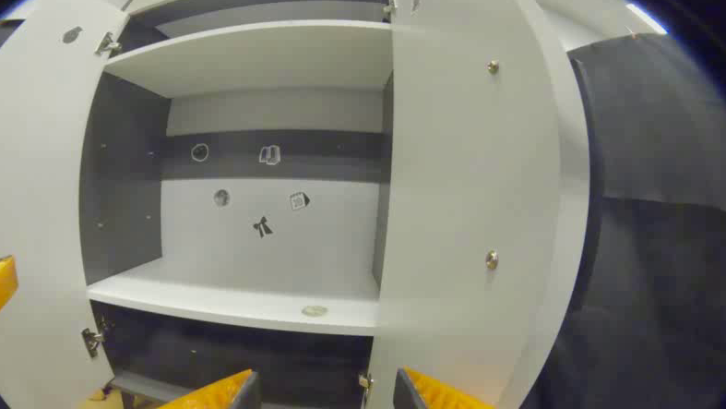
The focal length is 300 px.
Range to the surface at 267,145? Measure in centimeters.
57.3 cm
How much farther off is the surface at 86,248 than the surface at 492,270? Measure in centimeters.
19.2 cm
Depth reading at the small round disc at 314,311? Measure in centimeters.
33.9 cm
Distance between the surface at 229,152 and the small round disc at 314,311 please
Measure in centimeters.
42.3 cm
Would the surface at 528,198 be farther from the viewpoint than the surface at 256,69? True or false?
false
